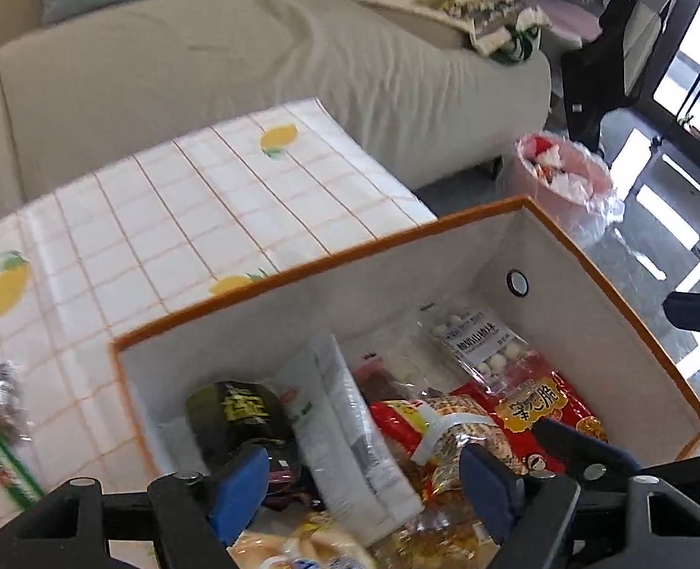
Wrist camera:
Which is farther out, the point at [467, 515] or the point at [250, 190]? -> the point at [250, 190]
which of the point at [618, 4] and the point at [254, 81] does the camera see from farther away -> the point at [618, 4]
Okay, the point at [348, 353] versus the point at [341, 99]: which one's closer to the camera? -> the point at [348, 353]
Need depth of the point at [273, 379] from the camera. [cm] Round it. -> 33 centimetres
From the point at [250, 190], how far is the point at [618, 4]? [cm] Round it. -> 104 centimetres
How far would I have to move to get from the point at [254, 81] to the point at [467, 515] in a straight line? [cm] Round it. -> 58 centimetres
